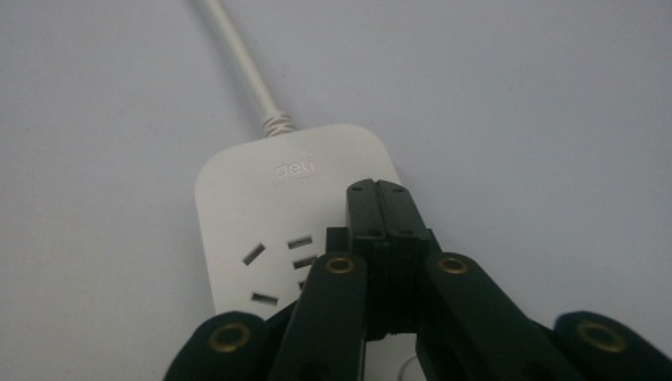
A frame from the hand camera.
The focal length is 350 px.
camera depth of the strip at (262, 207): 10.8 cm.
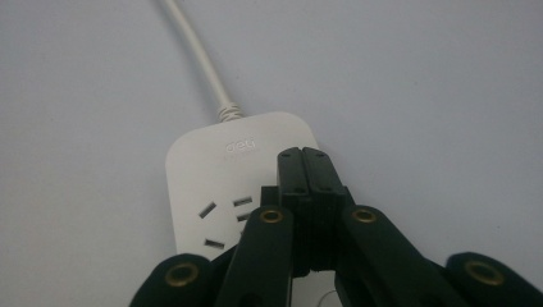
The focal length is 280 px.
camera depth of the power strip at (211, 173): 11.5 cm.
